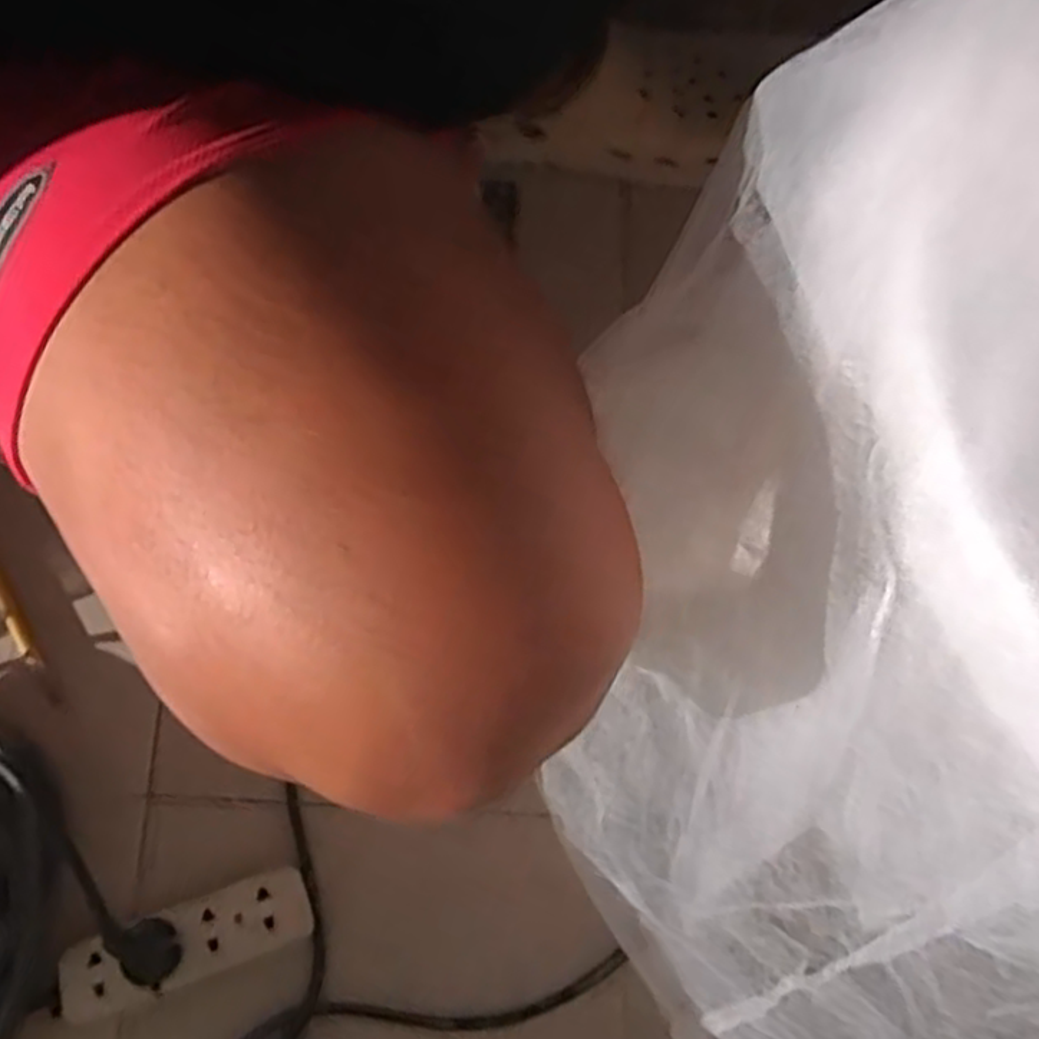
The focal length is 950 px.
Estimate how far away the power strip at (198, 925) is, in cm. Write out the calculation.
Endpoints: (58, 996), (309, 899)
Actual size ≈ 15.9 cm
Apparent size = √((309 - 58)² + (996 - 899)²) = 269 px
Depth = focal length · actual size / apparent size = 950 · 15.9 / 269 = 56.2 cm
